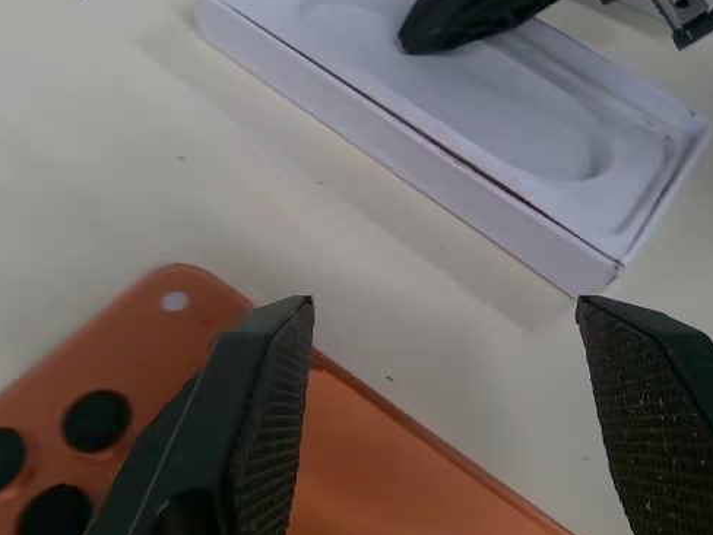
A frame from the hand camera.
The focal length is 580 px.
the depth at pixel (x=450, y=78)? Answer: Its depth is about 22.3 cm.
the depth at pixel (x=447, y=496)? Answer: Its depth is about 12.6 cm.
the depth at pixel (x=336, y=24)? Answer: Its depth is about 23.6 cm.
